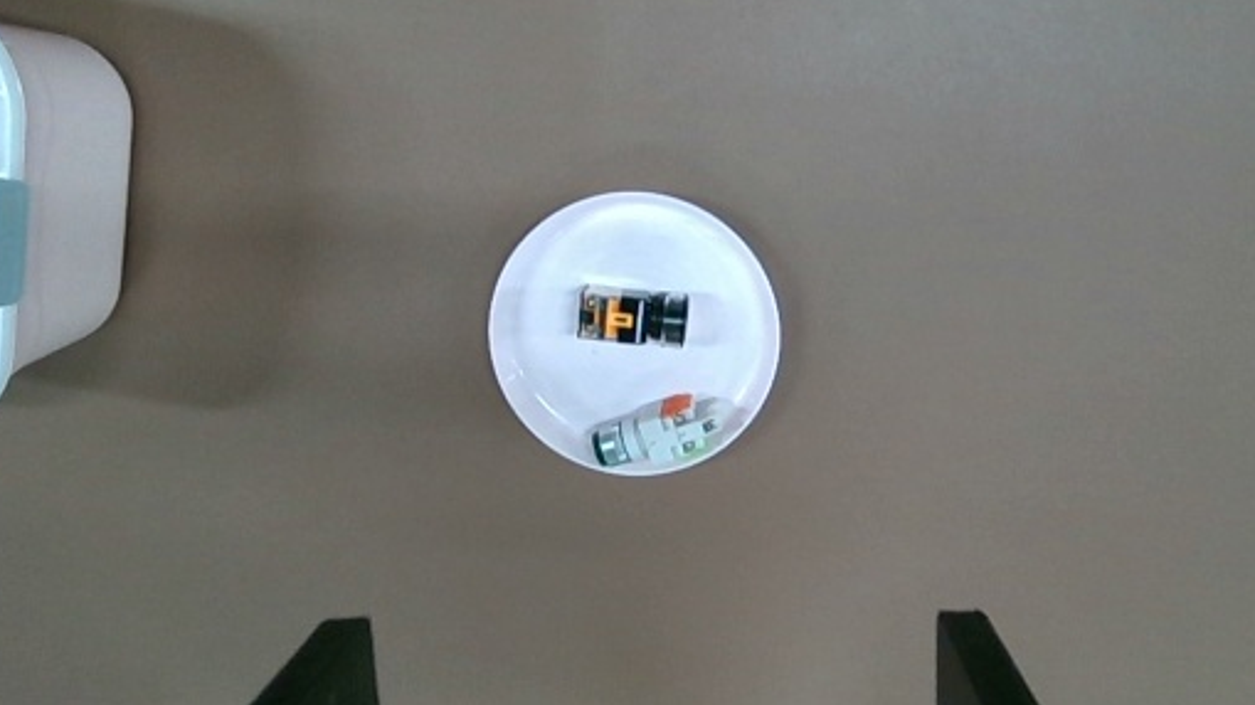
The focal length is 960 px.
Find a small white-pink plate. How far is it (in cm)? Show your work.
Pixel: (536, 393)
Edge pixels: (489, 335), (780, 335)
Apparent size = 780 - 489 = 291 px
True size ~ 18.5 cm
Distance from the camera = focal length * true size / apparent size = 960 * 18.5 / 291 = 61.0 cm
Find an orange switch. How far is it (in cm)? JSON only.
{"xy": [632, 316], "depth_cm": 59.1}
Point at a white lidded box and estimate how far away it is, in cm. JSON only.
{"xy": [1, 245], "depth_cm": 46.7}
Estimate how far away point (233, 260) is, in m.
0.622
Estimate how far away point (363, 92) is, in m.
0.600
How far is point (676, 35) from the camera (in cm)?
58.7
